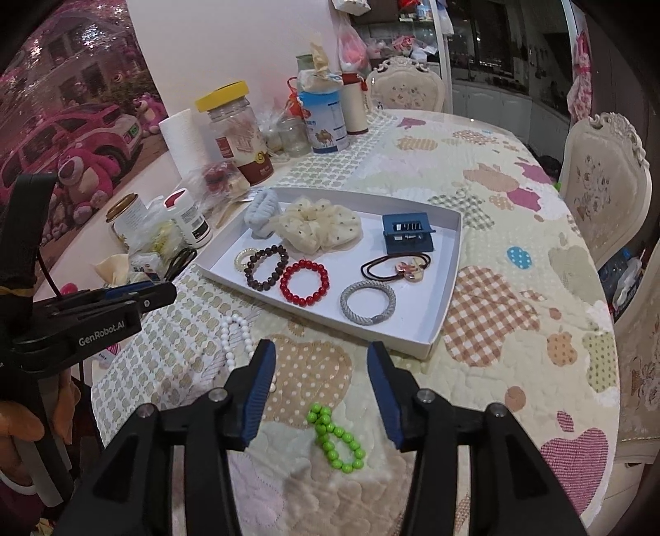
**Question:** So is the spot at pixel (297, 136) further from the camera than 800 mm, would you say? Write 1 for yes and 0 for no.
**Answer:** 0

**Question:** Tell me the distance between the spot at pixel (257, 465) and the spot at pixel (226, 307).
**Answer:** 203 mm

**Question:** Estimate the distance that separates the spot at pixel (181, 375) and the spot at pixel (297, 136).
**Answer:** 611 mm

**Question:** How far is the spot at pixel (467, 351) to the spot at pixel (437, 189)?
**Answer:** 304 mm

**Question:** Tell me which of the spot at pixel (267, 123) and the spot at pixel (437, 189) is more distant from the lens.
**Answer:** the spot at pixel (267, 123)

**Question:** the depth at the spot at pixel (181, 375)?
**Answer:** 263 mm

**Question:** From the camera, how far is the spot at pixel (467, 351)?
**Answer:** 211 mm

**Question:** What's the distance to the spot at pixel (226, 307) from the camera position?
**Answer:** 319 mm

